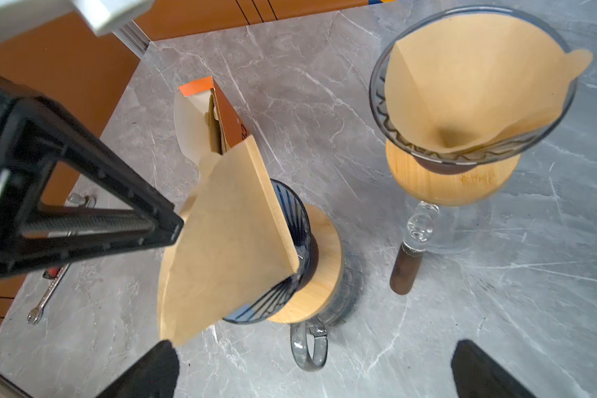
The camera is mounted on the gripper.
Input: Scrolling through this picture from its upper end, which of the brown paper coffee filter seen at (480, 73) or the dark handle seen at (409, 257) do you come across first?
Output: The brown paper coffee filter.
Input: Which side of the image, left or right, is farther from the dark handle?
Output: Left.
